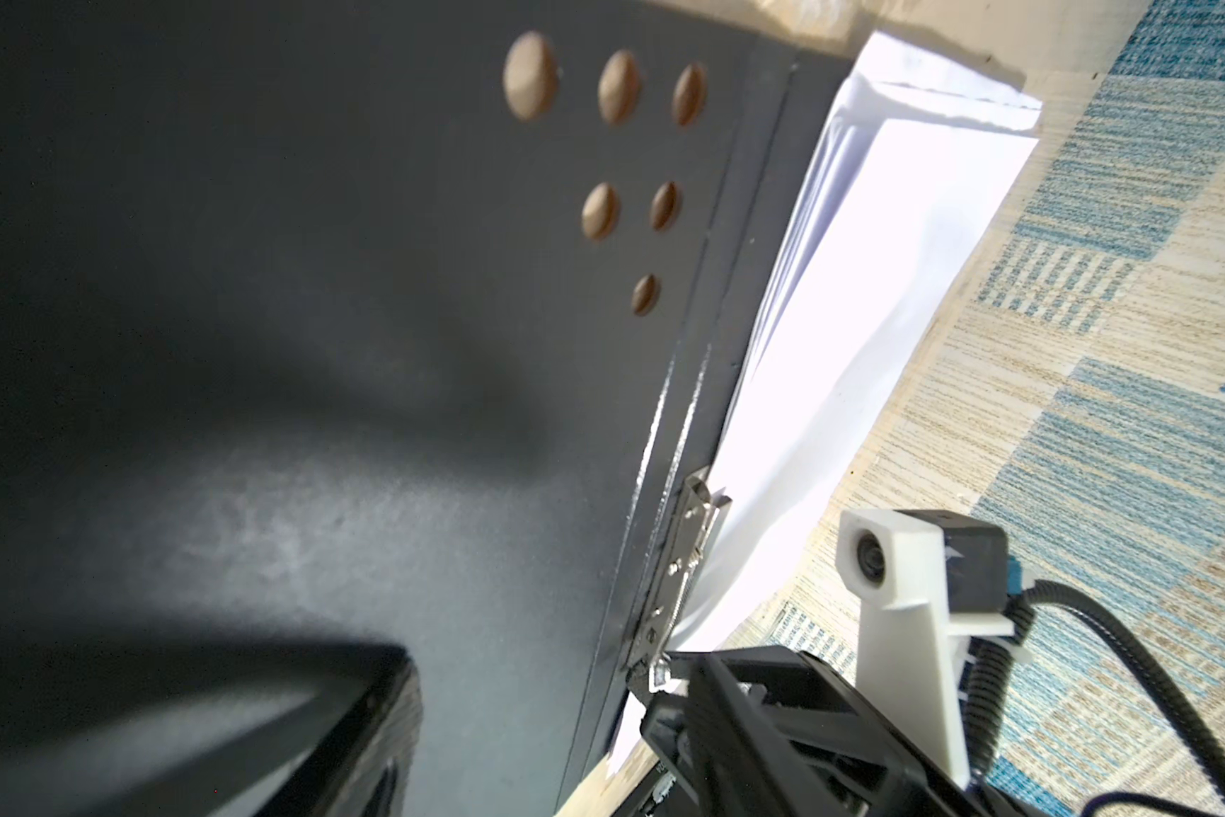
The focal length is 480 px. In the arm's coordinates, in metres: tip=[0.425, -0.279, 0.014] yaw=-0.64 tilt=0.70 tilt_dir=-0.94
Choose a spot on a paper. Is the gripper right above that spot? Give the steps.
Paper: pixel (840, 296)
Where the gripper would land: (492, 608)
Error right in the picture ~ 0.146 m
Error up in the picture ~ 0.028 m
Picture right, in the arm's axes = (cos(yaw), sin(yaw)) = (cos(-0.64), sin(-0.64)) = (0.802, -0.597)
Picture up, in the arm's axes = (-sin(yaw), cos(yaw)) = (0.597, 0.802)
Move = error right * picture right + error up * picture up = 0.146 * (0.802, -0.597) + 0.028 * (0.597, 0.802) = (0.134, -0.065) m
New position = tip + move = (0.425, -0.279) + (0.134, -0.065) = (0.559, -0.344) m
Distance to move = sqrt(0.134**2 + (-0.065)**2) = 0.149 m
Lined up (within 0.02 m)? 0.149 >= 0.02, so no
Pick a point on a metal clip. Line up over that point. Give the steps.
Metal clip: pixel (703, 508)
Where the gripper would land: (492, 608)
Error right in the picture ~ 0.085 m
Error up in the picture ~ -0.029 m, after correcting for the viewing angle (in raw pixels, the point is above the landing spot)
Picture right, in the arm's axes = (cos(yaw), sin(yaw)) = (cos(-0.64), sin(-0.64)) = (0.802, -0.597)
Picture up, in the arm's axes = (-sin(yaw), cos(yaw)) = (0.597, 0.802)
Move = error right * picture right + error up * picture up = 0.085 * (0.802, -0.597) + (-0.029) * (0.597, 0.802) = (0.051, -0.074) m
New position = tip + move = (0.425, -0.279) + (0.051, -0.074) = (0.476, -0.353) m
Distance to move = sqrt(0.051**2 + (-0.074)**2) = 0.090 m
Already lined up (within 0.02 m)? 0.090 >= 0.02, so no
